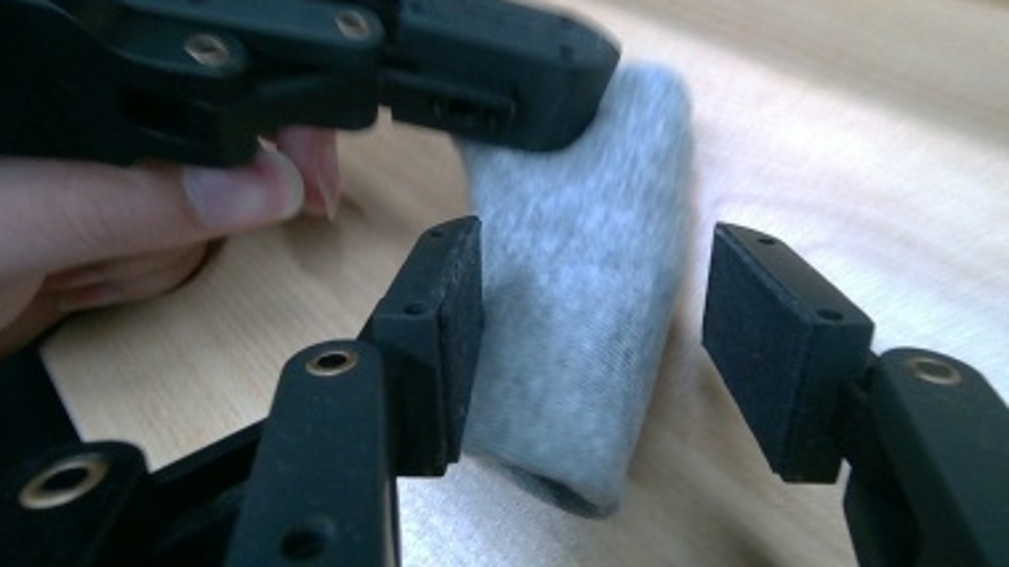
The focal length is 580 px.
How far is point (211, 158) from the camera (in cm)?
8.9
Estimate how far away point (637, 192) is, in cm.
10.8
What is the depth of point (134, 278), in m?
0.144
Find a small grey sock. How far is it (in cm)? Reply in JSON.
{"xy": [581, 208], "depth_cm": 10.8}
